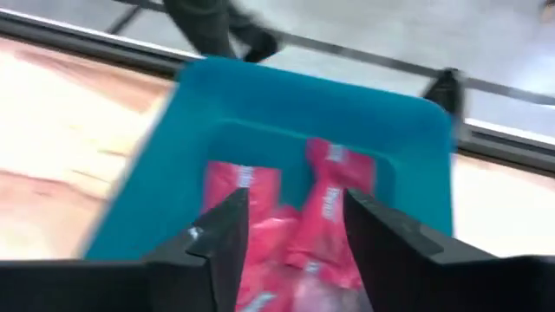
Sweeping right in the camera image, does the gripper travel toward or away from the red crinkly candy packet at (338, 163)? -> toward
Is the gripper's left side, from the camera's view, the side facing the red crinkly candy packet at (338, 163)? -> no
